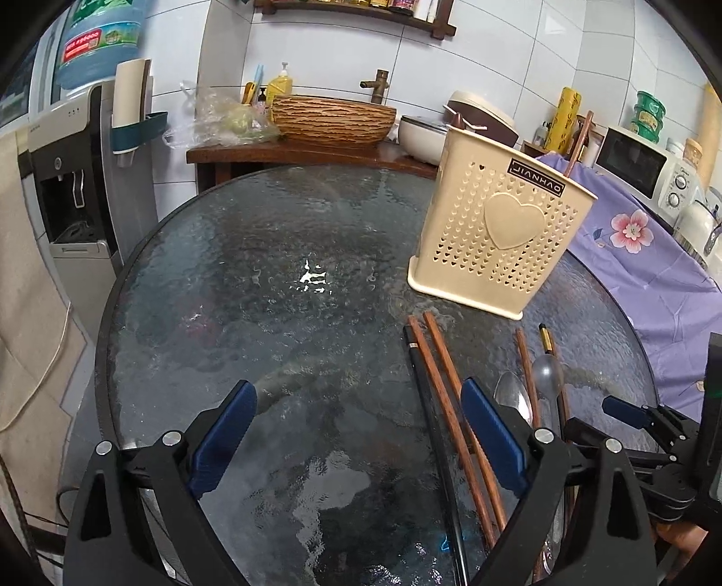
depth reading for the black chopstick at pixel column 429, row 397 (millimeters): 181
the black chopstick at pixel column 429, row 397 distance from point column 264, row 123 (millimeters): 781
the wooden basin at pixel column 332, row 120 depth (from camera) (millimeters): 597
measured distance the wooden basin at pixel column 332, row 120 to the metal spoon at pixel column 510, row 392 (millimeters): 708
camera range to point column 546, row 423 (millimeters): 169
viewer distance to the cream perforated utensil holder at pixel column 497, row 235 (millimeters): 210
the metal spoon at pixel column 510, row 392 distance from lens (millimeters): 168
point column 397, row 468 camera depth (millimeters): 142
